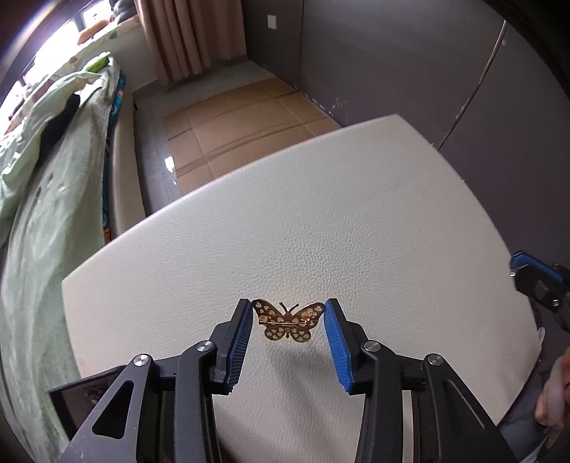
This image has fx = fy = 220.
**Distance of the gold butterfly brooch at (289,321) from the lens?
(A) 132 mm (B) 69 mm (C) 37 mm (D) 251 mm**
A

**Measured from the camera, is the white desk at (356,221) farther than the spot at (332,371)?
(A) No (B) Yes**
B

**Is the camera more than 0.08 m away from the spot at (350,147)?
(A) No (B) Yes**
B

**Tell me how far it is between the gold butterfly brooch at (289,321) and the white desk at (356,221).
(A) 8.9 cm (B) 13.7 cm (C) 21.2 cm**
A

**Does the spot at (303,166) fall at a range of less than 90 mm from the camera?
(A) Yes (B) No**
B

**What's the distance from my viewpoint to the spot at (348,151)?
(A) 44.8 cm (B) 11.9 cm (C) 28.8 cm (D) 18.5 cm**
D

